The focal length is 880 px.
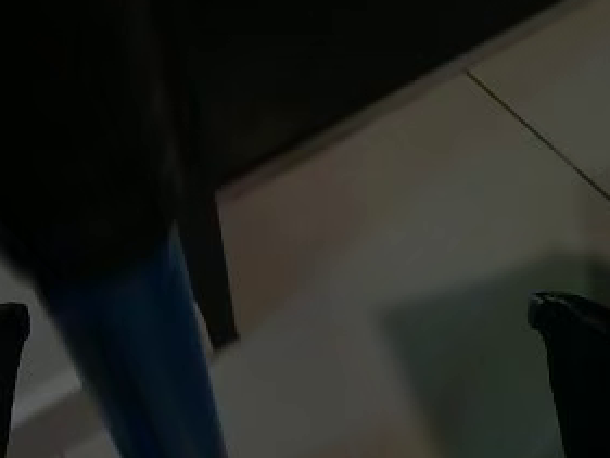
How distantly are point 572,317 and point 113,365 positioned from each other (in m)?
0.053

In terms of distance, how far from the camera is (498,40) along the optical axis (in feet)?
3.241

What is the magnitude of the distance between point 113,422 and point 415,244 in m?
0.775

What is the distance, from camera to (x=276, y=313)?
33.10 inches

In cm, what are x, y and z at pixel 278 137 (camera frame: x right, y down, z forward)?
(-2.7, -9.0, 87.2)

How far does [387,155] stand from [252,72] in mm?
207

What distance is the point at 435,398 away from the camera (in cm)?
80.5

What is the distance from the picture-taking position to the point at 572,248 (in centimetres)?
87.0

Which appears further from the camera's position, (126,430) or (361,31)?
(361,31)

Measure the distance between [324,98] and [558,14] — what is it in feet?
1.083

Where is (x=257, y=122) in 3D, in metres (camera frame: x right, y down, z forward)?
(-0.046, -0.101, 0.834)

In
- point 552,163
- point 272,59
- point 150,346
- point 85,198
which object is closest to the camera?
point 85,198

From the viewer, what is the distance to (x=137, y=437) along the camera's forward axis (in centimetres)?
11.4

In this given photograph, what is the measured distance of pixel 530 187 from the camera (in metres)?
0.903

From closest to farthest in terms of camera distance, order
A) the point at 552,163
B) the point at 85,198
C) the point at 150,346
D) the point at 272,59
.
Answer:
the point at 85,198
the point at 150,346
the point at 272,59
the point at 552,163

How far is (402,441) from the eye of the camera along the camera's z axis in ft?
2.579

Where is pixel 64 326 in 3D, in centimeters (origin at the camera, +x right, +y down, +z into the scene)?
(-2.5, 1.0, 9.1)

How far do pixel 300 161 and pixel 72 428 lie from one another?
361 millimetres

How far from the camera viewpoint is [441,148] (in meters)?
0.930

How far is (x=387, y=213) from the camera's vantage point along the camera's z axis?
891mm

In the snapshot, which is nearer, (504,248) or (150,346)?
(150,346)
